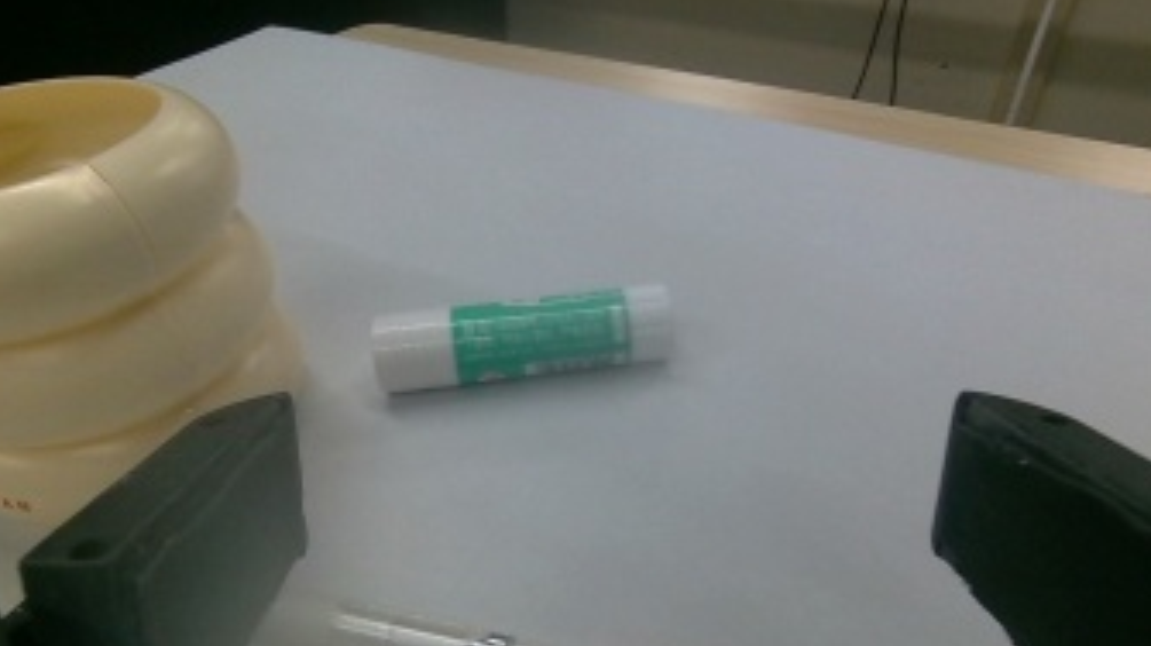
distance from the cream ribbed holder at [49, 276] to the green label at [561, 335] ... 13.5 cm
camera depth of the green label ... 23.6 cm
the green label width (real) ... 2.3 cm
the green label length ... 5.5 cm
